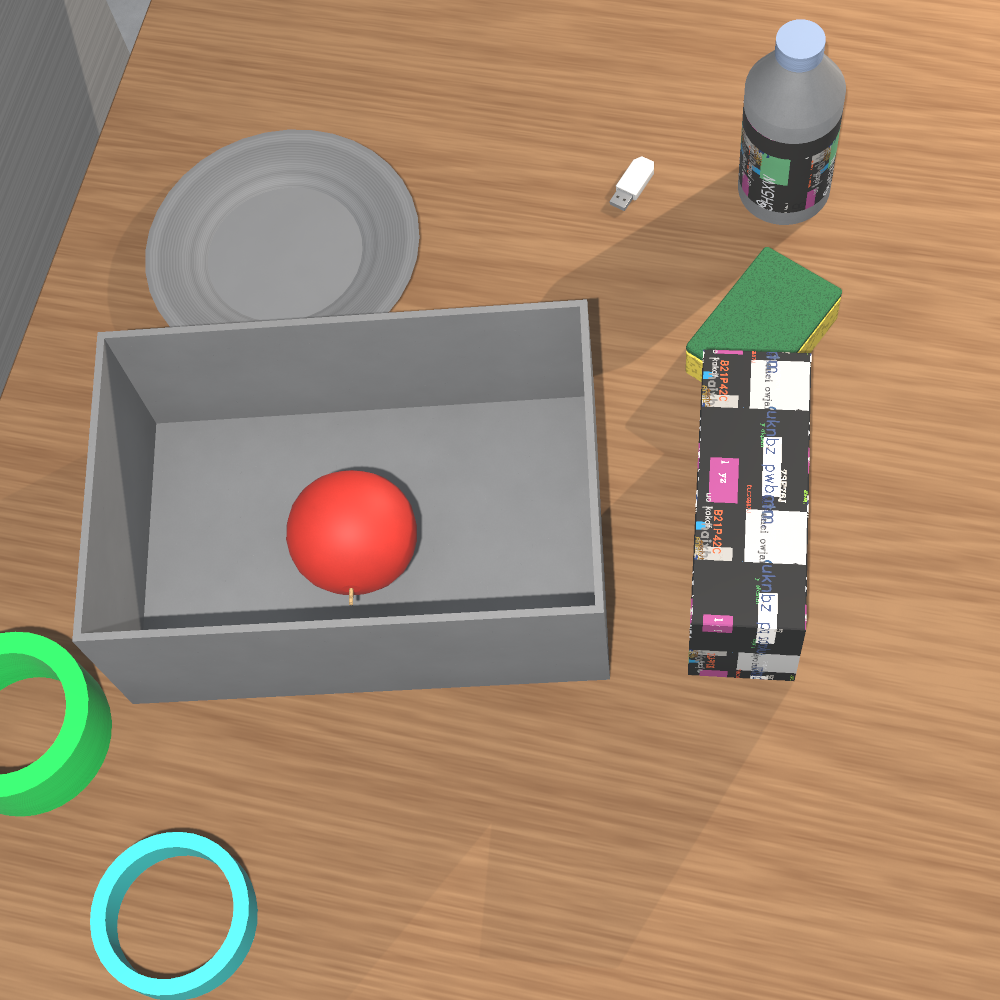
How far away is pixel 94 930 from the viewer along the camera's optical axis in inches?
38.83

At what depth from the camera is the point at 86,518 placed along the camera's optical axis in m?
0.988

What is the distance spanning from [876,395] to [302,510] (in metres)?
0.382

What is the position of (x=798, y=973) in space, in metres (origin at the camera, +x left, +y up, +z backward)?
(-0.170, -0.270, -0.965)

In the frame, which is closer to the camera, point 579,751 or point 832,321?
point 579,751

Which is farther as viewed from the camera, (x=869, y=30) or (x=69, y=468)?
(x=869, y=30)

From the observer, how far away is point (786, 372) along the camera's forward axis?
1.015 m

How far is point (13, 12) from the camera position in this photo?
4.864 ft

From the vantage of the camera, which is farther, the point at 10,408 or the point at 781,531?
the point at 10,408

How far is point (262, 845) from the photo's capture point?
1.023 m

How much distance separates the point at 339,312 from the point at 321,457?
0.351 ft

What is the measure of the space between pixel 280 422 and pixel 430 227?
7.06 inches

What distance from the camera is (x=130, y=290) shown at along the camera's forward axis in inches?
46.91

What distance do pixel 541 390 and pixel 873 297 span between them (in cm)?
23.3

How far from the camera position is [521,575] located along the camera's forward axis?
1075mm

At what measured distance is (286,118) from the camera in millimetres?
1240

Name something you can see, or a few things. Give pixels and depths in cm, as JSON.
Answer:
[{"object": "plug", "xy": [632, 182], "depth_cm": 118.2}, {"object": "box", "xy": [751, 516], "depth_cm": 98.0}]

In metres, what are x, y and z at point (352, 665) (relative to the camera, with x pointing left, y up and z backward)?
(0.088, -0.098, -1.008)
